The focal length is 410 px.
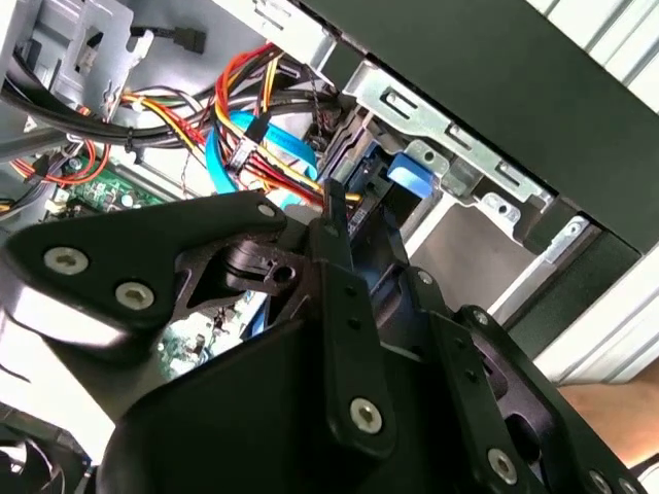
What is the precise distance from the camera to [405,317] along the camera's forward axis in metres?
0.11

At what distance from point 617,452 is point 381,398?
40.6 centimetres

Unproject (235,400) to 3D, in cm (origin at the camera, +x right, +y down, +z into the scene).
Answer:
(-1.5, 2.5, 6.6)

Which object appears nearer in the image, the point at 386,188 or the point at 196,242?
the point at 196,242

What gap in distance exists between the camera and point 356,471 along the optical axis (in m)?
0.06

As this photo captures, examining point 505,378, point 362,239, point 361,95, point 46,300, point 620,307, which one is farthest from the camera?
point 620,307

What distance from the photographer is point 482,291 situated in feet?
0.60

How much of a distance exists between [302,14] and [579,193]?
107mm

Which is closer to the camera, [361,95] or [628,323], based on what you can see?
[361,95]

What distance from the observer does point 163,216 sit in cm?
8.9

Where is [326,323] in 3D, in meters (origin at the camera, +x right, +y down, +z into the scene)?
(0.000, 0.016, 0.081)

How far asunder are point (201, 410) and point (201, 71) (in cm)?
26.9

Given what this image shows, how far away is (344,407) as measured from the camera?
0.07 metres

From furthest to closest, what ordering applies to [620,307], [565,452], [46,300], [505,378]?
1. [620,307]
2. [505,378]
3. [565,452]
4. [46,300]

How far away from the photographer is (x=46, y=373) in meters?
0.07

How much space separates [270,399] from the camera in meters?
0.07

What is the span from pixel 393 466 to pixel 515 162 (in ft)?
0.35

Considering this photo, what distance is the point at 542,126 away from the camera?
12.8 cm

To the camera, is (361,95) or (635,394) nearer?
(361,95)

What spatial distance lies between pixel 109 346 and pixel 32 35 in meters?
0.29

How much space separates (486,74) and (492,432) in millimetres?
100

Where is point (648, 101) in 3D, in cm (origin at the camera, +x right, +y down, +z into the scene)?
(23.3, -10.5, 29.3)

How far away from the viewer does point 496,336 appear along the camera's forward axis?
0.12 meters
